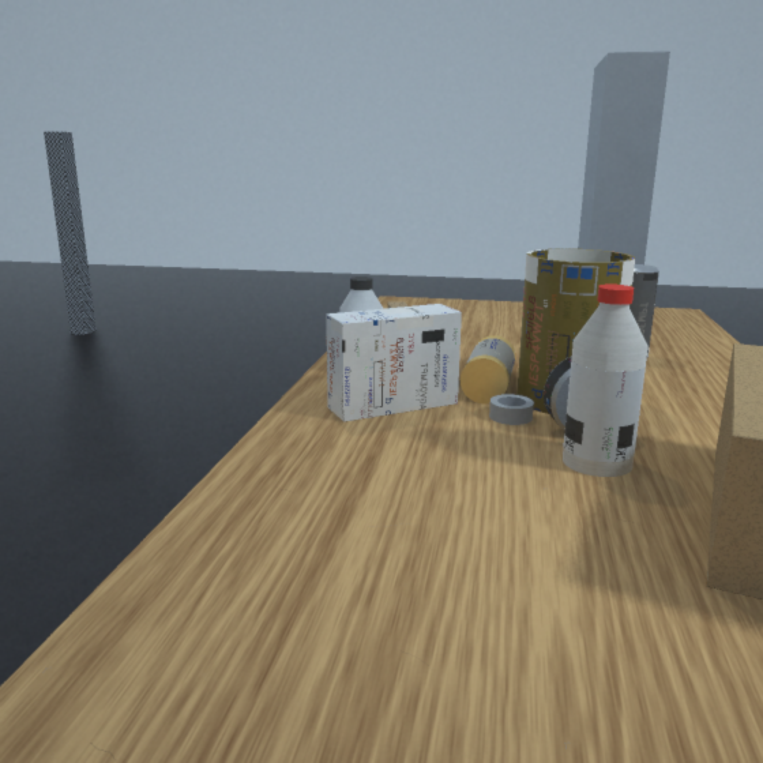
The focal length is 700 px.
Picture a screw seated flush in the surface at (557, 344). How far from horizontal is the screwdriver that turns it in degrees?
0
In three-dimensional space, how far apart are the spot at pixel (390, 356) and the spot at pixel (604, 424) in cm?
24.9
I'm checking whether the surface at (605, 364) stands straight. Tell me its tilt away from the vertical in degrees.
0
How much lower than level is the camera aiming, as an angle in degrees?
18
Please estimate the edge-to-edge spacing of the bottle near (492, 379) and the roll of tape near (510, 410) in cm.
1.3
